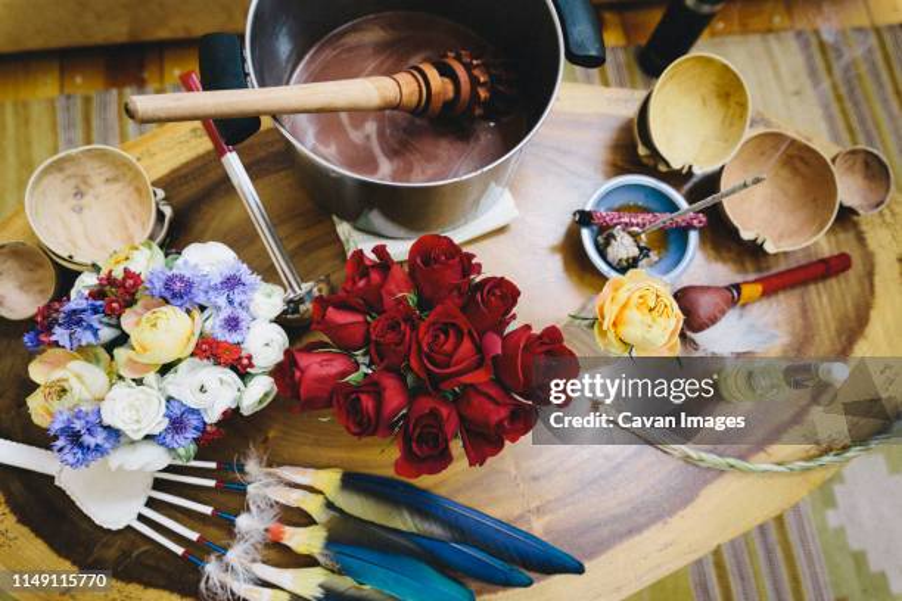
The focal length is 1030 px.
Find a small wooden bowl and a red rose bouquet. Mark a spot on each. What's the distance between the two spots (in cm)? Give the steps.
Small wooden bowl: at (90, 205), depth ≈ 101.6 cm
Red rose bouquet: at (425, 358), depth ≈ 78.0 cm
Difference across the image ≈ 36.3 cm
Depth difference = 101.6 - 78.0 = 23.6 cm
Straight-line distance = √(difference across the image² + depth difference²) = √(36.3² + 23.6²) = 43.3 cm
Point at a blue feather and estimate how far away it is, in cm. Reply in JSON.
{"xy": [454, 522], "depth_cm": 97.7}
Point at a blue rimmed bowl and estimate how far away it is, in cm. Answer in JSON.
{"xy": [652, 204], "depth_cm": 105.2}
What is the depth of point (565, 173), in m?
1.063
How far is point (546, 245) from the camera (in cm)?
104.7
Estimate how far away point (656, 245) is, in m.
1.040
